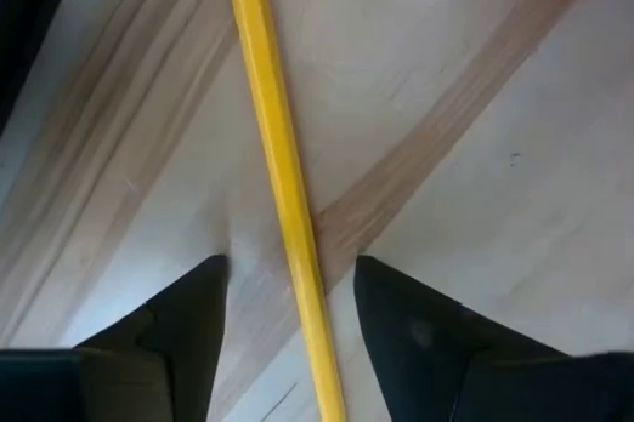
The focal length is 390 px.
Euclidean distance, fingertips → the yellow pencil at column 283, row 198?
The yellow pencil at column 283, row 198 sits 24 millimeters from the gripper's fingertips.

